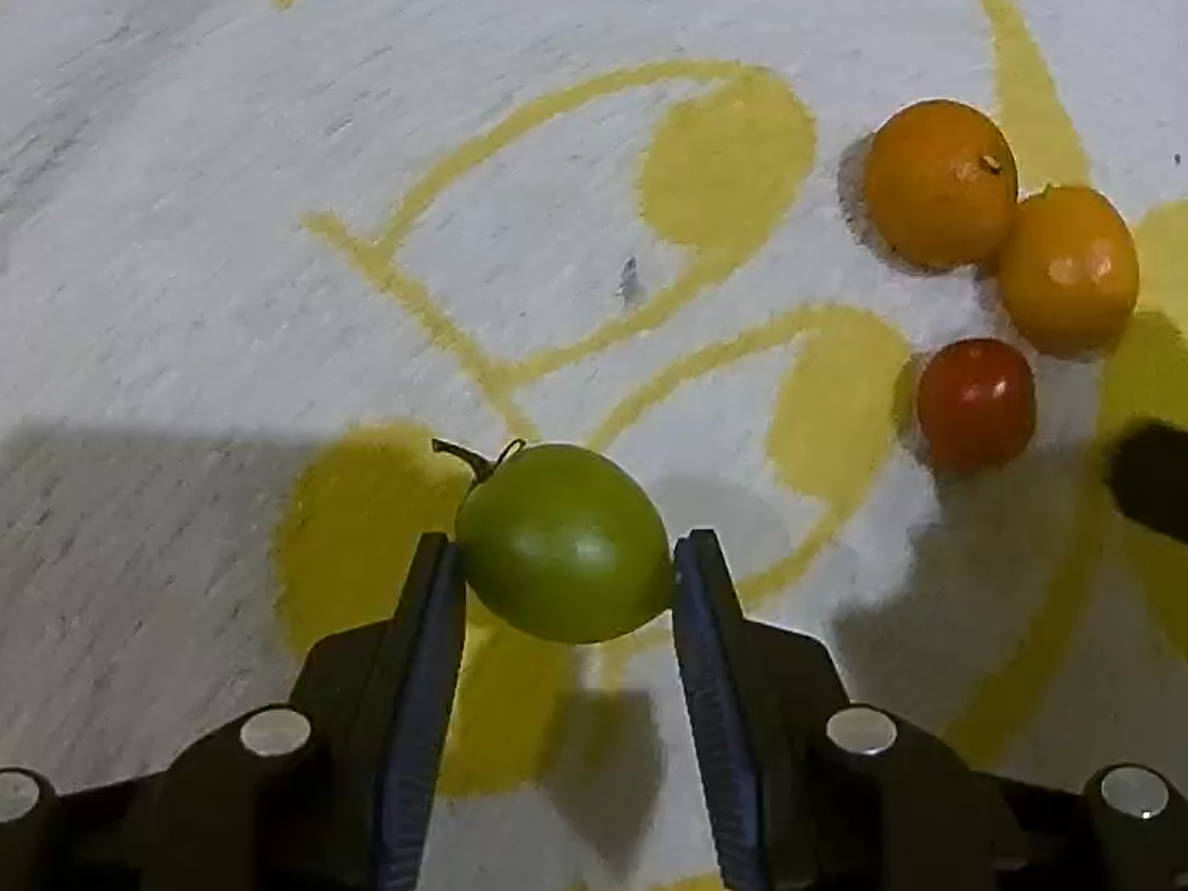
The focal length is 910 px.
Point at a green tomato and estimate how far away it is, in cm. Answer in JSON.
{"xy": [561, 541], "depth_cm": 11.9}
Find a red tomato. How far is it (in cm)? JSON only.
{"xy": [975, 405], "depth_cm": 18.4}
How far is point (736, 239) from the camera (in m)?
0.206
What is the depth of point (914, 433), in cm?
19.8
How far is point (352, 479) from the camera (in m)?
0.173
